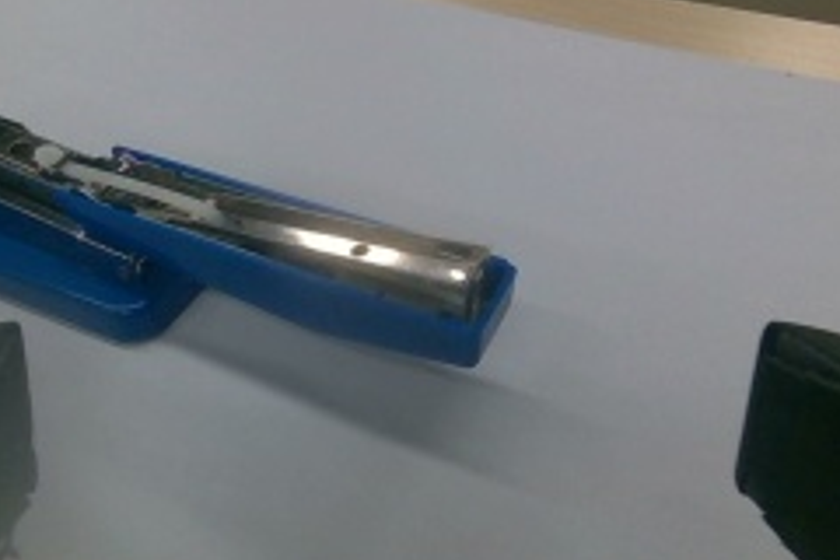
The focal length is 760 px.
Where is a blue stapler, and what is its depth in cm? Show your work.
Position in the image: (89, 236)
Edges: (121, 342), (177, 162)
Size in the image = √((177 − 121)² + (342 − 162)²) = 189 px
Actual size ≈ 4.9 cm
Depth = focal length × actual size / size in the image = 760 × 4.9 / 189 = 19.7 cm
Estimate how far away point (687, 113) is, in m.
0.265
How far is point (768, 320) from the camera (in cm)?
19.4
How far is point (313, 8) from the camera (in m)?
0.337
